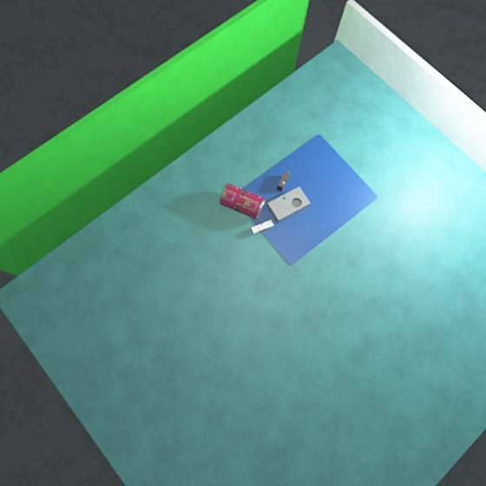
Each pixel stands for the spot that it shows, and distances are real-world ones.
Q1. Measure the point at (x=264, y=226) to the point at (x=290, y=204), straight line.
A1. 10 centimeters

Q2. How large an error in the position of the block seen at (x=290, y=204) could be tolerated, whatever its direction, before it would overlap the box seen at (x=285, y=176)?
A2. 2 centimeters

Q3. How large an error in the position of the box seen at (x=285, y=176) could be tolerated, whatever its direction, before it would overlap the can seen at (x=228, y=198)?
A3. 6 centimeters

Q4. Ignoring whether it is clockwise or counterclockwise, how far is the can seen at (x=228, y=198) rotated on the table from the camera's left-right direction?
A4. 24 deg

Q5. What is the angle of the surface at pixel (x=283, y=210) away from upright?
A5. 89 deg

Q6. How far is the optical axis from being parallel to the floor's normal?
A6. 16 deg

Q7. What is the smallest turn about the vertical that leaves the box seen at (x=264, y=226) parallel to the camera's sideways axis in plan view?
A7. 23 deg

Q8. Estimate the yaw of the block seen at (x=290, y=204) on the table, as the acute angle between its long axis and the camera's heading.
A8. 56 deg

